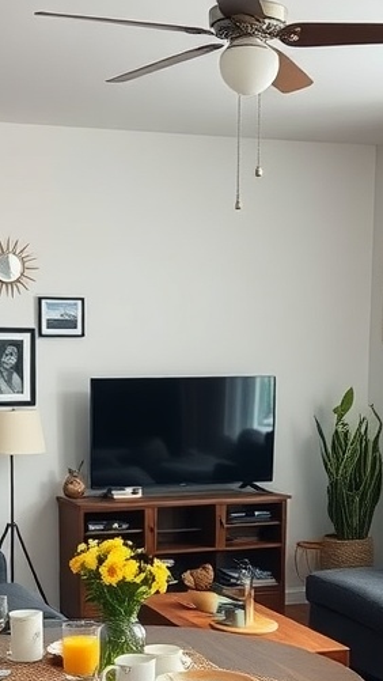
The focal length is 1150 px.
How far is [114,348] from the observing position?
6426mm

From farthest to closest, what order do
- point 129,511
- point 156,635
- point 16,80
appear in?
point 129,511 > point 16,80 > point 156,635

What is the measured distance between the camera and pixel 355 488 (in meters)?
6.69

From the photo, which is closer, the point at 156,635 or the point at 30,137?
the point at 156,635

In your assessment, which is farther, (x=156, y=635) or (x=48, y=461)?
(x=48, y=461)

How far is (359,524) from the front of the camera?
21.9 ft

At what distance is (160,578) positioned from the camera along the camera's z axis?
8.68 ft

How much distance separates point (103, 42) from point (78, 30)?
0.67 feet

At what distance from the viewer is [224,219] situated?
671 cm

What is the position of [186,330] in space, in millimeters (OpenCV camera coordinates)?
(-28, -51, 6622)

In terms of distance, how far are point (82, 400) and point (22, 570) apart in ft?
3.25

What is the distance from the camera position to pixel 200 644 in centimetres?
300

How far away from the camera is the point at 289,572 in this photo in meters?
6.83

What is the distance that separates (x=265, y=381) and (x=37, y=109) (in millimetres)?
1941

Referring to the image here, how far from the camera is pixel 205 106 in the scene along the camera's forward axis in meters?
5.78

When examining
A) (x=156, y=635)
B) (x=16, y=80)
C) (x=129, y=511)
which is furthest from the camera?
(x=129, y=511)

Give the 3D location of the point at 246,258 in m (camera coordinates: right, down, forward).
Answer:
(0.32, -0.46, 6.76)

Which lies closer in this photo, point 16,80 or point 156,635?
point 156,635

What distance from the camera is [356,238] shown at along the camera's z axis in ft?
23.2

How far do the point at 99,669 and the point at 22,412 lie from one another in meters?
3.23

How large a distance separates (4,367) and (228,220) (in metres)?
1.57

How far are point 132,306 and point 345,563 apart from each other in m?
1.93

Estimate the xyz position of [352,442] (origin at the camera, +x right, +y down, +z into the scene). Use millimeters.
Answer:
(936, 594, 6709)
